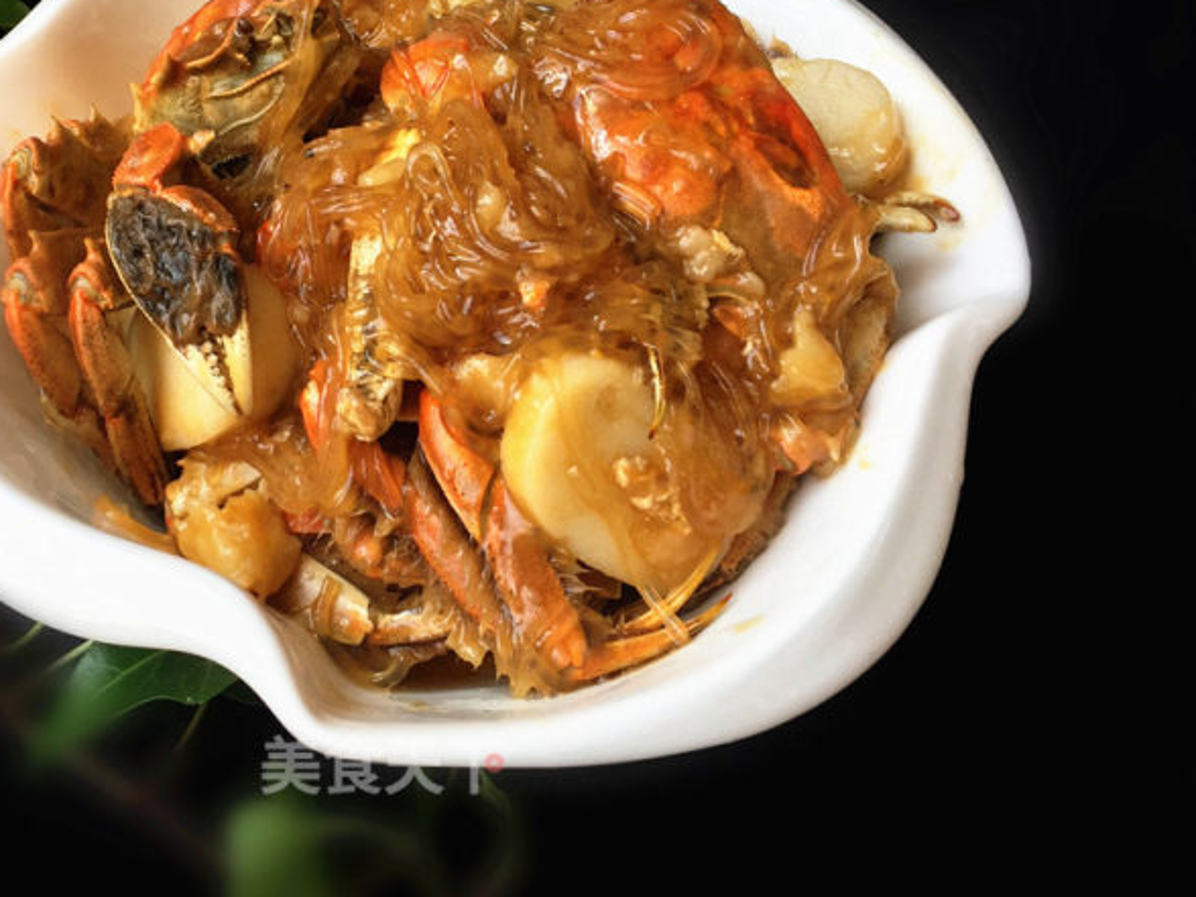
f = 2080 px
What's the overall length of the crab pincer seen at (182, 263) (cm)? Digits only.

5.8

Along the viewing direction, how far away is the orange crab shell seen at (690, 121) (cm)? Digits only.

41.1

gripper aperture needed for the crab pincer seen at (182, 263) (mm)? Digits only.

24

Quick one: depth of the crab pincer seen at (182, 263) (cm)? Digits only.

40.7

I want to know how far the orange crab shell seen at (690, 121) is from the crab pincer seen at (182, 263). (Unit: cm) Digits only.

10.4

